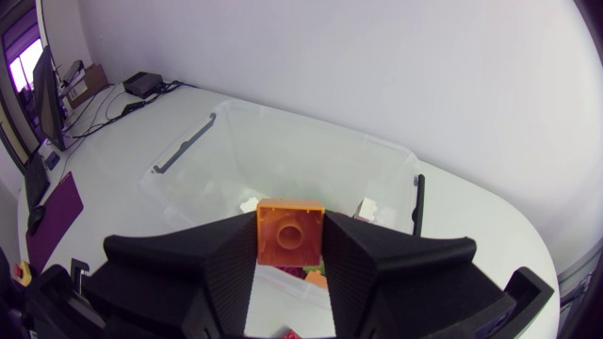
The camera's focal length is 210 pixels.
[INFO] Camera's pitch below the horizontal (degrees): 49
